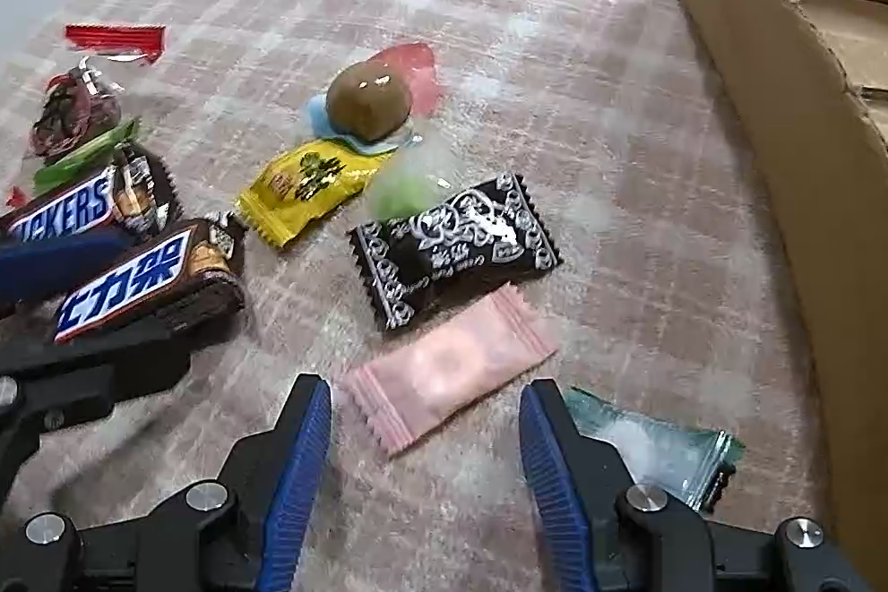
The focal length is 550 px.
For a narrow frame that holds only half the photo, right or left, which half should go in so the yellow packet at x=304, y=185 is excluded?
Right.
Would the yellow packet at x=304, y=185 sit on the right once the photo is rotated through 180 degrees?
Yes.
